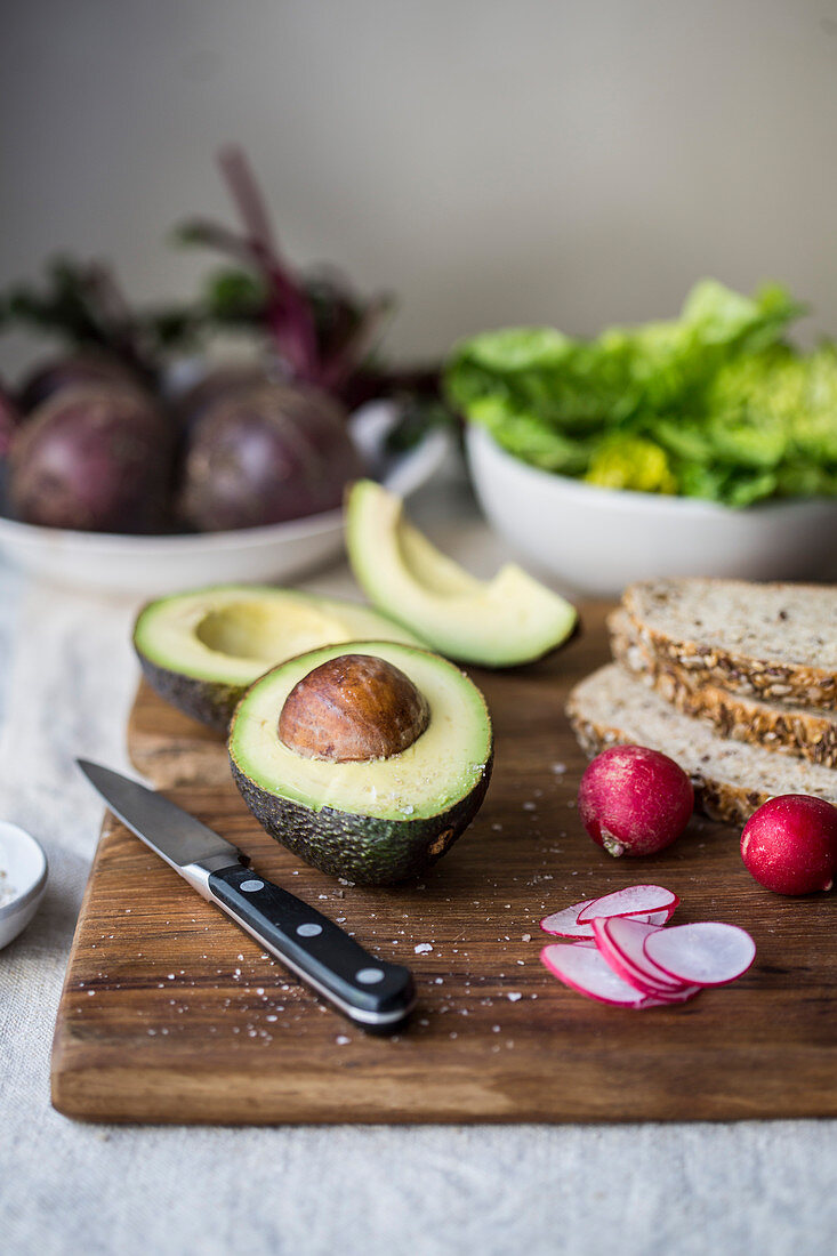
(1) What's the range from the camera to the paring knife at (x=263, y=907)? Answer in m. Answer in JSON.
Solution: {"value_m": 0.542}
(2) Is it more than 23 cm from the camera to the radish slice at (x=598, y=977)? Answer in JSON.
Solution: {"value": true}
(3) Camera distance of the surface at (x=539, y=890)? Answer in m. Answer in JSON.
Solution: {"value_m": 0.574}
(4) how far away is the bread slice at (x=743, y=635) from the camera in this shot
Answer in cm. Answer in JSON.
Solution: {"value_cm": 64.4}
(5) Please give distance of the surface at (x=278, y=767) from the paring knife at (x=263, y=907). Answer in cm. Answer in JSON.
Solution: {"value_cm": 4.6}
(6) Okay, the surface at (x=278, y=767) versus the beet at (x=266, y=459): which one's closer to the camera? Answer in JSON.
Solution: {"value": "surface at (x=278, y=767)"}
